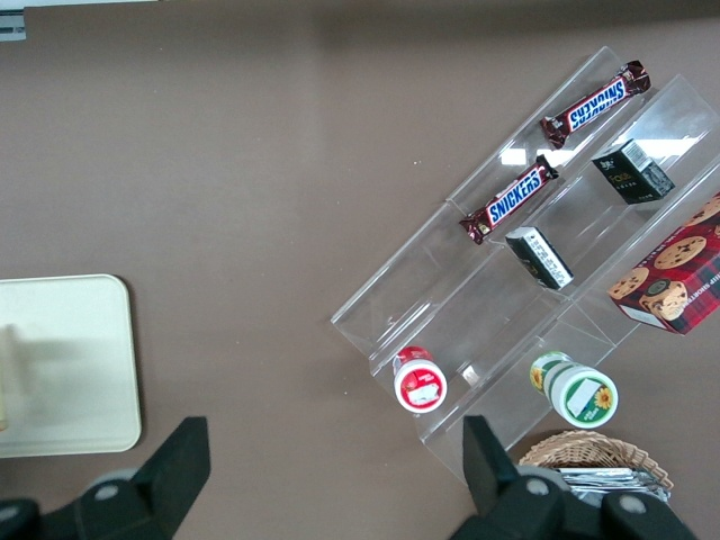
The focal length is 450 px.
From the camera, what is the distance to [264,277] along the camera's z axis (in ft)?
2.031

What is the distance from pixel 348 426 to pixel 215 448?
191 millimetres

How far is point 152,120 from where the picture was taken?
0.601 metres

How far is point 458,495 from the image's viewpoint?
0.650m

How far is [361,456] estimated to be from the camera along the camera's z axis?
0.640 m

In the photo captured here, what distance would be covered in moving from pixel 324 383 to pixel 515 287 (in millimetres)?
299

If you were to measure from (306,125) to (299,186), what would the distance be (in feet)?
0.269

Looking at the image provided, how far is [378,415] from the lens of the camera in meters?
0.635

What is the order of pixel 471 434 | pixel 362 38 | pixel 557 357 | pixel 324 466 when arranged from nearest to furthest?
pixel 471 434 < pixel 557 357 < pixel 362 38 < pixel 324 466

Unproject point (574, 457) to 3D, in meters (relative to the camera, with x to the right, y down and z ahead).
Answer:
(0.292, 0.268, 0.632)

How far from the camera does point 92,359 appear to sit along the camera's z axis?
2.042 feet

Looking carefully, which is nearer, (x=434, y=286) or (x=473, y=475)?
(x=473, y=475)

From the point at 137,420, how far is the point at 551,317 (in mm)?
564

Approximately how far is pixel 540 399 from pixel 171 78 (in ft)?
2.052

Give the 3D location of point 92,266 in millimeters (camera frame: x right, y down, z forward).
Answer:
(-374, -1, 612)

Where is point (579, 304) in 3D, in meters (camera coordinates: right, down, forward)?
(0.245, 0.043, 0.516)

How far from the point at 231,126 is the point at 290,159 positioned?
0.090 m

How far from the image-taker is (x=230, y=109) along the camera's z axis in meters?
0.601

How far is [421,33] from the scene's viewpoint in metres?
0.599

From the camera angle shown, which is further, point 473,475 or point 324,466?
point 324,466

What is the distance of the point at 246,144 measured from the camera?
0.605 m

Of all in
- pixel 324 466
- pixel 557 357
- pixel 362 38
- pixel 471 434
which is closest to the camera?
pixel 471 434

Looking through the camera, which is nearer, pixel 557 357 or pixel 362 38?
pixel 557 357
